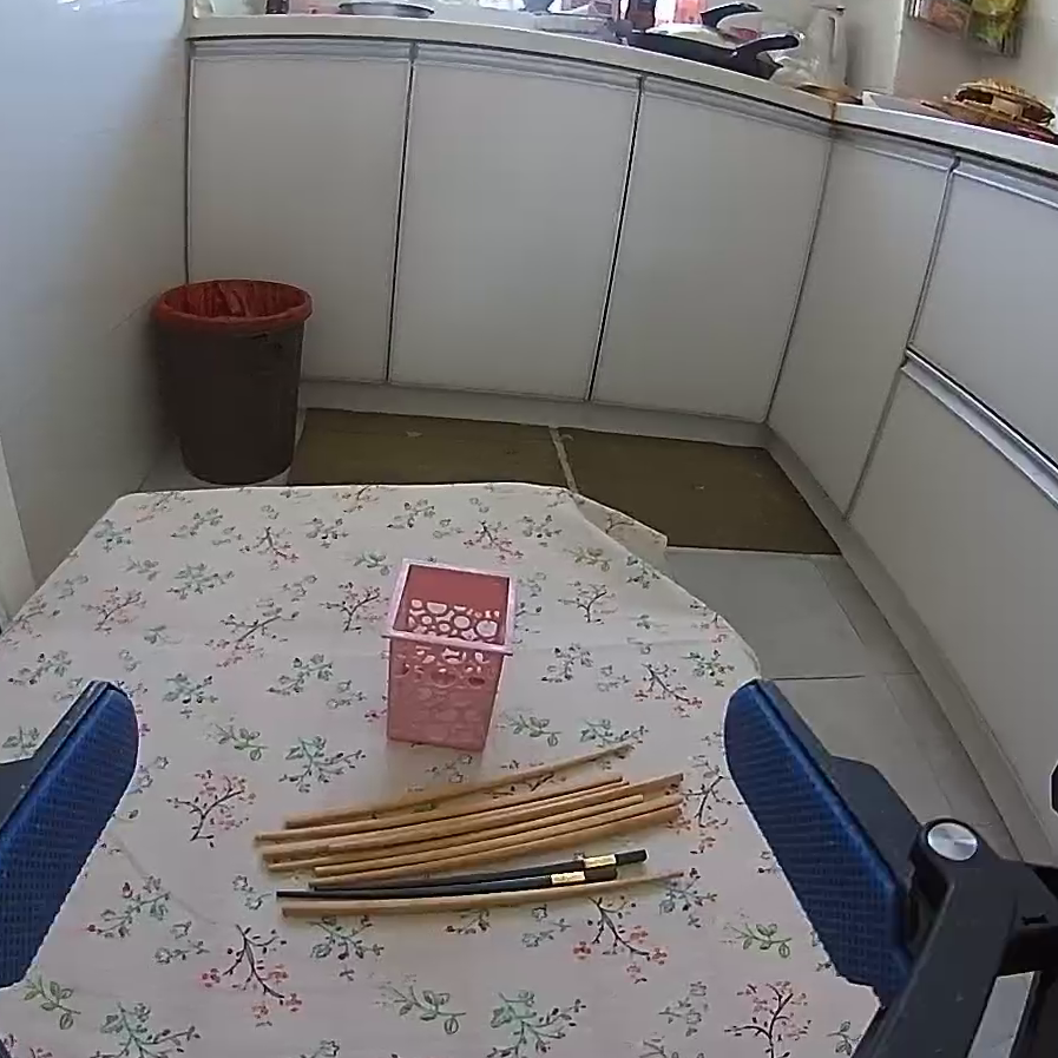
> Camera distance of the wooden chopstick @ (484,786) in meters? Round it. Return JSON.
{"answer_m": 0.44}
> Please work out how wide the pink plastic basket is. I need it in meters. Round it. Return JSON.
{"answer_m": 0.07}
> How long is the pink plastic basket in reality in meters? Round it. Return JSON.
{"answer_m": 0.12}
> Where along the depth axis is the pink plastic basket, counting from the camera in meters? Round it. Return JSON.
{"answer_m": 0.42}
